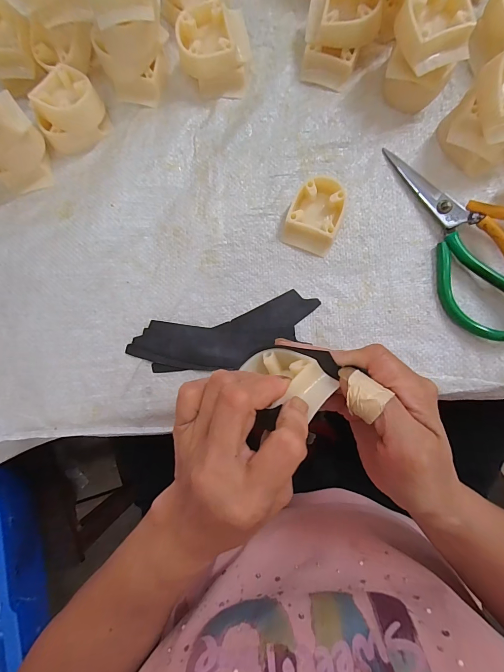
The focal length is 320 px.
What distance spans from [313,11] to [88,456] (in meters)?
1.142

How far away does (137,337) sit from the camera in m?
0.295

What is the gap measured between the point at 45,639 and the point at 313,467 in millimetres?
275

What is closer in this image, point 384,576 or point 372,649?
point 372,649

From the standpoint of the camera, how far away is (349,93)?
304 millimetres

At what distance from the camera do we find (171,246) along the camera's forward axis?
0.300 metres

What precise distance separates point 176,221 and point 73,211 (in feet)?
0.314

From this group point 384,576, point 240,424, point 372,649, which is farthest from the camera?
point 384,576

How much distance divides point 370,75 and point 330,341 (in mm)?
254

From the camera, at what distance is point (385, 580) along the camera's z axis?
0.735 feet

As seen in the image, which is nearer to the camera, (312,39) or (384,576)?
(384,576)

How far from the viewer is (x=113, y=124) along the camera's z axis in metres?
0.319

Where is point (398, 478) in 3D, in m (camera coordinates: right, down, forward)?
(0.077, 0.075, 0.171)

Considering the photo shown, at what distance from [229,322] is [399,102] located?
0.259 m

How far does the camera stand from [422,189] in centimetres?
28.7

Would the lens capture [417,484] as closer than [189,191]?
Yes

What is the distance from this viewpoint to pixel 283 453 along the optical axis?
149 millimetres

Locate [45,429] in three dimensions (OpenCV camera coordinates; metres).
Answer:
(-0.189, 0.086, 0.296)

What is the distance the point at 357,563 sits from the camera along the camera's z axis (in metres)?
0.238

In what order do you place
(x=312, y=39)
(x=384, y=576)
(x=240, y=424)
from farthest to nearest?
1. (x=312, y=39)
2. (x=384, y=576)
3. (x=240, y=424)

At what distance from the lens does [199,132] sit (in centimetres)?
31.1

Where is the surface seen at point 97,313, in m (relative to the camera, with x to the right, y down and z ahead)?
(-0.142, -0.021, 0.297)

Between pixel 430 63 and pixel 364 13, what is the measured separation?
71 mm
